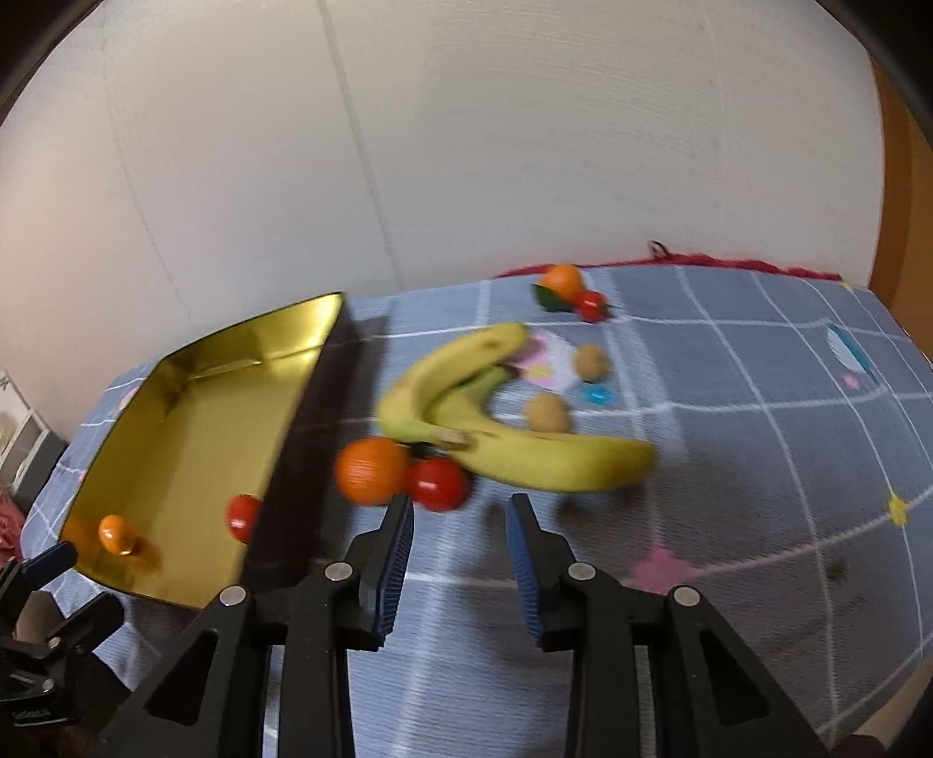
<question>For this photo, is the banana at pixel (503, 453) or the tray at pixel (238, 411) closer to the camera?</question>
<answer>the banana</answer>
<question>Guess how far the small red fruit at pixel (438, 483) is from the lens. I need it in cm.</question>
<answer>17.6 cm</answer>
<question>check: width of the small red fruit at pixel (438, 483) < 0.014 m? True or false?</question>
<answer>false</answer>
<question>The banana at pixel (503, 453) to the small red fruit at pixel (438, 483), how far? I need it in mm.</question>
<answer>35 mm</answer>
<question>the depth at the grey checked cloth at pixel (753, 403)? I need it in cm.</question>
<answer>18.6 cm</answer>
